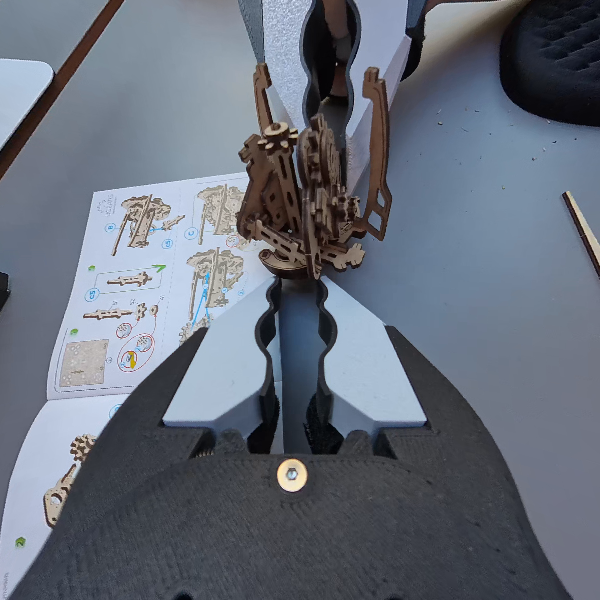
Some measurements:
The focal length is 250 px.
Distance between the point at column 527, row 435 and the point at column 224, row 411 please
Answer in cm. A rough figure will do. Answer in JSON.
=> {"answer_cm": 15}
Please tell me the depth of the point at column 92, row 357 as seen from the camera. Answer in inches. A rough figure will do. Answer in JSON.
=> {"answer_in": 6}
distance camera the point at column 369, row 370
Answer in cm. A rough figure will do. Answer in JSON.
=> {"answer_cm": 8}
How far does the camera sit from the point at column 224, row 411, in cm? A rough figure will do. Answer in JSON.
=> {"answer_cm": 7}
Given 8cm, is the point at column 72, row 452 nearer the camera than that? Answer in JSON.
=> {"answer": false}
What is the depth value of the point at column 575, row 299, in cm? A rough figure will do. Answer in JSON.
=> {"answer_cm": 14}
